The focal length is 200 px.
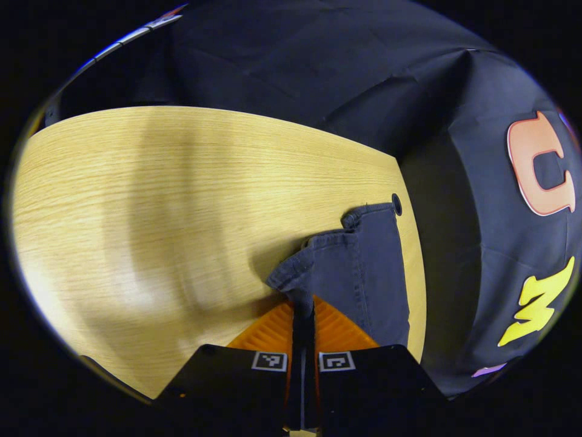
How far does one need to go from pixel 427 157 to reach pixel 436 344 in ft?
2.196

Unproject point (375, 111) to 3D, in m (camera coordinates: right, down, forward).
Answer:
(0.217, -0.326, 0.409)

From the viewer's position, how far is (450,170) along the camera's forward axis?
1.080 feet

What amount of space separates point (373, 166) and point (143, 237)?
1.201 feet

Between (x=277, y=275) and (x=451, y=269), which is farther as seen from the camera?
(x=451, y=269)

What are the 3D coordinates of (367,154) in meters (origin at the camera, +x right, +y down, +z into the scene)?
(0.141, -0.139, 0.328)

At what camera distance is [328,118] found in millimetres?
485

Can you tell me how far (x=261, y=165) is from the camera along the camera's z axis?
0.583ft

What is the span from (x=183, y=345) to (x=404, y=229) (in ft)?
1.416

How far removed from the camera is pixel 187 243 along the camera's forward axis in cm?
12.6

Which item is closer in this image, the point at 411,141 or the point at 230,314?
the point at 230,314

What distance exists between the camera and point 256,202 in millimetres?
168

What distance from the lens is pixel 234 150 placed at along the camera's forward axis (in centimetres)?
16.2

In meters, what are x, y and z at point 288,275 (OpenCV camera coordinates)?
(-0.003, 0.053, 0.155)

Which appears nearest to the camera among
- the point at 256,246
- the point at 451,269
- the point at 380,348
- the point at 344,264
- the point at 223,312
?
the point at 380,348

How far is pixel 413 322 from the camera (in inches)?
13.44

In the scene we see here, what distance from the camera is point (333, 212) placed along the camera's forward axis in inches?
9.00

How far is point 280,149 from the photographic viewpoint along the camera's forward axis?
0.196m

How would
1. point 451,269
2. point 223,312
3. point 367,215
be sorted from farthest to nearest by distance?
1. point 451,269
2. point 367,215
3. point 223,312

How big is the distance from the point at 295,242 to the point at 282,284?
0.167 ft

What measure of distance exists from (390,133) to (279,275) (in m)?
0.496

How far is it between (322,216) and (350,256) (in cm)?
6.2

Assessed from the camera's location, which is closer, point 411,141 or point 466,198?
point 466,198
